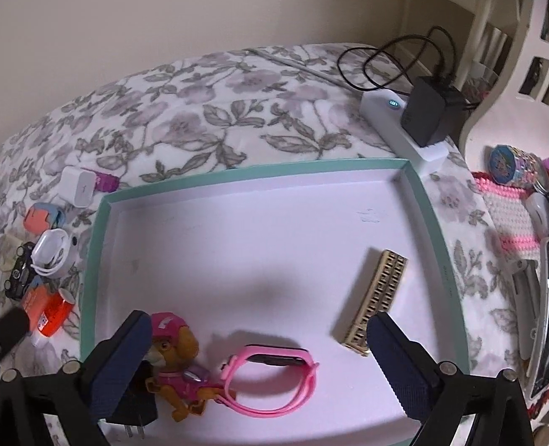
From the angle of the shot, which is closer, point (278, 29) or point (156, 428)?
point (156, 428)

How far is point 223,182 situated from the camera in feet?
0.719

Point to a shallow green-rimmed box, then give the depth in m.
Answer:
(437,235), 0.182 m

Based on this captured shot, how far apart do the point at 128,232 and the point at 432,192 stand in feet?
1.007

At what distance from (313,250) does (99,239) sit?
0.189 m

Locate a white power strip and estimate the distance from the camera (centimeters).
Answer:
(386,121), 24.9 centimeters

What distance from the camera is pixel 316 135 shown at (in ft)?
0.878

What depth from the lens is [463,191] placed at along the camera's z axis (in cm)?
23.3

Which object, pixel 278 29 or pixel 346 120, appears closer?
pixel 346 120

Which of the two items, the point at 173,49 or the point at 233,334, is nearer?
the point at 233,334

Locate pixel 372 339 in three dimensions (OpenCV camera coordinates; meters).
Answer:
(0.043, 0.049, 0.098)

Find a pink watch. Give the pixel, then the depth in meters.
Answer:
(274,378), 0.160 meters

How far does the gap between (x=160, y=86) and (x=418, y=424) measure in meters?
0.521

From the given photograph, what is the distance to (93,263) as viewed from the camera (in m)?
0.181

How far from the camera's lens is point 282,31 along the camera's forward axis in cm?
38.1

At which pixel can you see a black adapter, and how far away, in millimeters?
(430,113), 189 millimeters

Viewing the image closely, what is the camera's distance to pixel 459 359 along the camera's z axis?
14.0 centimetres

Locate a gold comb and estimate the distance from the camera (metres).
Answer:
(376, 299), 0.169 metres

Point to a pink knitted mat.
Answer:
(512, 210)

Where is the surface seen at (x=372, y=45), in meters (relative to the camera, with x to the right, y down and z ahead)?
(0.212, -0.375, 0.422)

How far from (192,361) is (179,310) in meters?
0.042

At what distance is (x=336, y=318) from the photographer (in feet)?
0.588

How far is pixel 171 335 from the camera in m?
0.144
